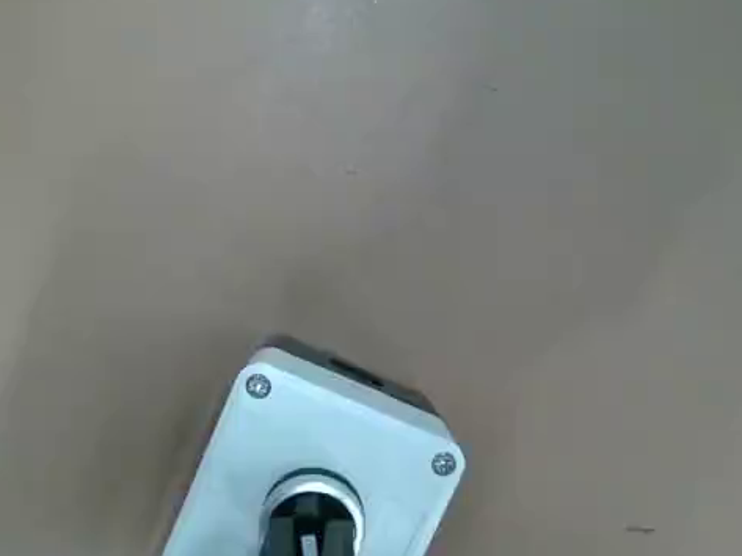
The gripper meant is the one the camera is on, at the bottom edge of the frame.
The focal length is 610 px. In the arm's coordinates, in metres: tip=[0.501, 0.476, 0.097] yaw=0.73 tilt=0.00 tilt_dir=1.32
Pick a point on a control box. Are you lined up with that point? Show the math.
Control box: pixel (378, 453)
Spot straight below the gripper: (327, 448)
Error right in the picture ~ 0.017 m
Error up in the picture ~ 0.019 m
Picture right, in the arm's axes = (cos(yaw), sin(yaw)) = (cos(0.73), sin(0.73)) = (0.745, 0.667)
Picture up, in the arm's axes = (-sin(yaw), cos(yaw)) = (-0.667, 0.745)
Move = error right * picture right + error up * picture up = 0.017 * (0.745, 0.667) + 0.019 * (-0.667, 0.745) = (0.000, 0.025) m
Target = tip + move = (0.501, 0.476) + (0.000, 0.025) = (0.501, 0.501) m
Length of the move = sqrt(0.000**2 + 0.025**2) = 0.025 m
Lined up (within 0.02 m)? 0.025 >= 0.02, so no
